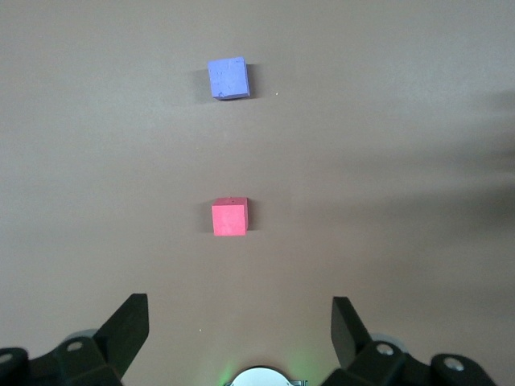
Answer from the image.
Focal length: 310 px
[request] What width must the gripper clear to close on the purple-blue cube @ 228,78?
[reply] about 2.6 inches
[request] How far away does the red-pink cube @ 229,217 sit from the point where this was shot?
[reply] about 22.7 inches
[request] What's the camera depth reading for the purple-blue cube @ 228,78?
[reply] about 20.5 inches
